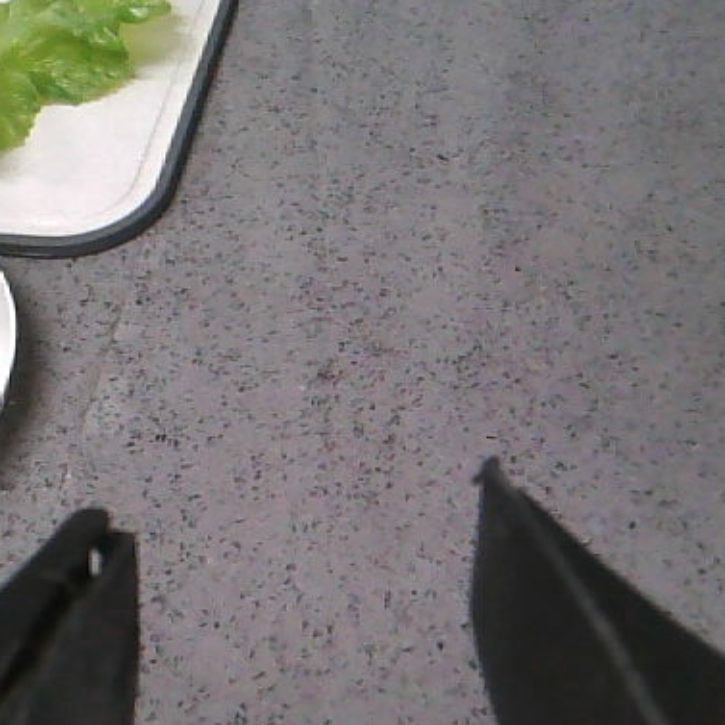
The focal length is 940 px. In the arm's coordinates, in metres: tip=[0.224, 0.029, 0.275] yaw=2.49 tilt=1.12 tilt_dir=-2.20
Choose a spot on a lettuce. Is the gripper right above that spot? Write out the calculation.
Lettuce: at (41, 49)
Spot straight below the gripper: below the image
Error right in the image ~ -0.126 m
Error up in the image ~ 0.352 m
Image right, in the arm's axes = (cos(yaw), sin(yaw)) = (cos(2.49), sin(2.49)) = (-0.795, 0.606)
Image up, in the arm's axes = (-sin(yaw), cos(yaw)) = (-0.606, -0.795)
Move = error right * image right + error up * image up = -0.126 * (-0.795, 0.606) + 0.352 * (-0.606, -0.795) = (-0.113, -0.356) m
Goal = tip + move = (0.224, 0.029) + (-0.113, -0.356) = (0.111, -0.327) m
Distance to move = sqrt((-0.113)**2 + (-0.356)**2) = 0.374 m
Lined up (within 0.02 m)? 0.374 >= 0.02, so no
